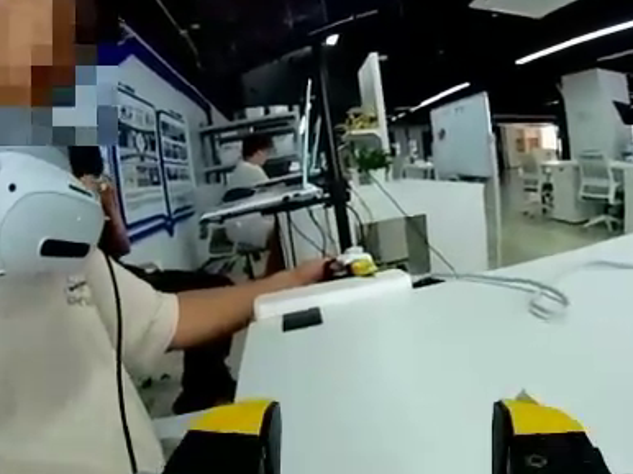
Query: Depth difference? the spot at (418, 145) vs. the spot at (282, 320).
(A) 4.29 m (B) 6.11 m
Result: A
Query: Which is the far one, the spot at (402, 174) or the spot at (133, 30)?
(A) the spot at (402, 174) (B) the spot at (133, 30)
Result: A
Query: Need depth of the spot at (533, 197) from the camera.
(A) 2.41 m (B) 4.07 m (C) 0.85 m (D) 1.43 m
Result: B
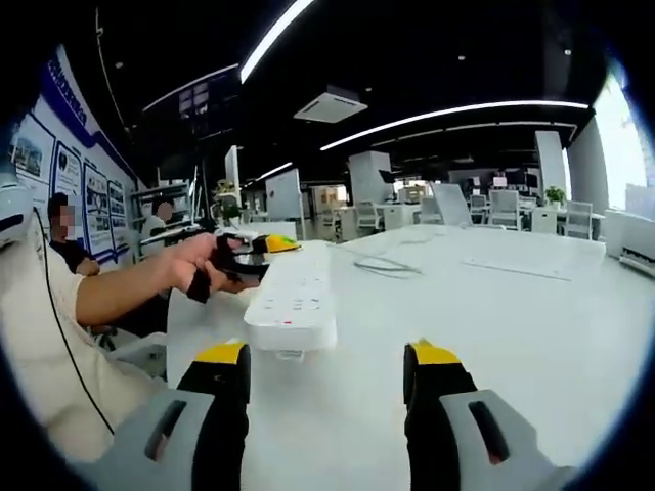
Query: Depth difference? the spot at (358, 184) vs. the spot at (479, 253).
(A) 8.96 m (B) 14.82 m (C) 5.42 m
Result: C
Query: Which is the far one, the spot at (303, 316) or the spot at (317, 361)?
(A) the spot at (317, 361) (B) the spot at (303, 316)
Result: A
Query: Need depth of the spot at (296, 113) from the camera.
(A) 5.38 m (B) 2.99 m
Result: B
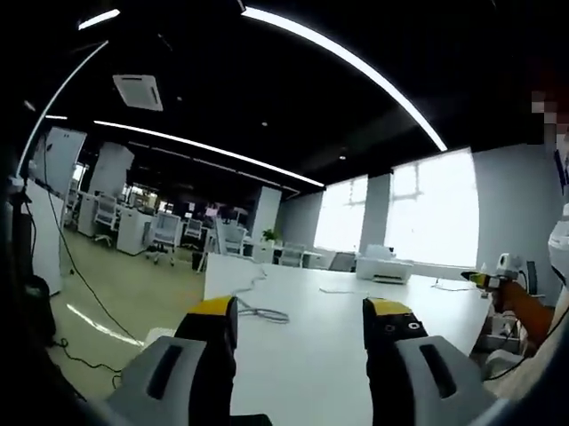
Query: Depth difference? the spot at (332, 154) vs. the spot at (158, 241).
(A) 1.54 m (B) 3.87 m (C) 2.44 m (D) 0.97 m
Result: D
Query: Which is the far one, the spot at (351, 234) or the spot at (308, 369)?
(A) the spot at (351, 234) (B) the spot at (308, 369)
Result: A
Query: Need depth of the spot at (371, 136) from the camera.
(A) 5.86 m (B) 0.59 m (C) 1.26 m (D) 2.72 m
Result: D
